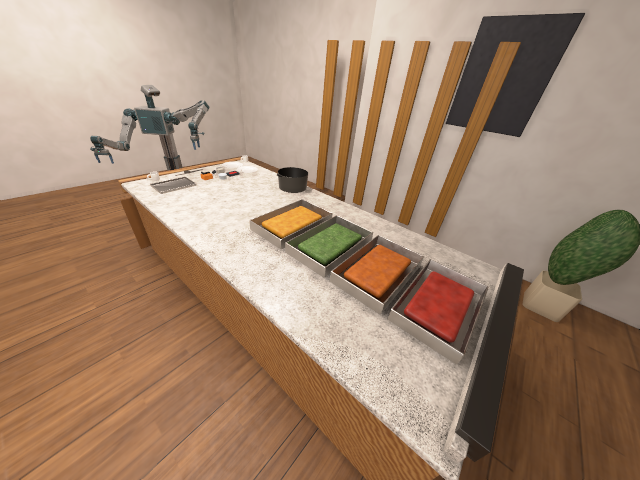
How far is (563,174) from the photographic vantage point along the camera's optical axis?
2.505m

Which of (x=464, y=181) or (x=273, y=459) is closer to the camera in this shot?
(x=273, y=459)

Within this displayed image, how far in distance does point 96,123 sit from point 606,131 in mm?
6767

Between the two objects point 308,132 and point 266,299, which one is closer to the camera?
point 266,299

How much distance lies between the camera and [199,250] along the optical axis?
169.8cm

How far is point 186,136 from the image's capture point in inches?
203.91

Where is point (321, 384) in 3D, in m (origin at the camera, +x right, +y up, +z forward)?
(0.008, -0.800, 1.323)

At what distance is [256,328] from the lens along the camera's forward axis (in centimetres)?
165.3

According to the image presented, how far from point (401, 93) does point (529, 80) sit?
1.339 metres

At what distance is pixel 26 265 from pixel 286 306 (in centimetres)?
325.3

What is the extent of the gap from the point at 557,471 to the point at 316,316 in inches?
75.28

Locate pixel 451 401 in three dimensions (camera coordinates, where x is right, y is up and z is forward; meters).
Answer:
(0.563, -0.692, 1.024)

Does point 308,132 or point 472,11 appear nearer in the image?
point 472,11

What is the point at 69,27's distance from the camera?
134.88 inches

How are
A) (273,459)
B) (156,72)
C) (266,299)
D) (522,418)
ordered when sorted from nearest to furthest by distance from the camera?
(266,299) < (273,459) < (522,418) < (156,72)

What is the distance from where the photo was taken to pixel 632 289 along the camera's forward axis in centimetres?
250.6

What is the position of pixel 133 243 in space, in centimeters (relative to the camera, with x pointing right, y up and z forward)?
(-238.7, -4.5, 305.8)

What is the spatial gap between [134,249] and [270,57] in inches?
170.05

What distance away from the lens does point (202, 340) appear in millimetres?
2074

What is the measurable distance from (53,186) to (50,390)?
394.5 cm

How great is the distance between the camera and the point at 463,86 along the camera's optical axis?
8.979ft

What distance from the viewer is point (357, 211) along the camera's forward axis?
7.884 ft

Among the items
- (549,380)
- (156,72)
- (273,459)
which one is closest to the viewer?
(273,459)
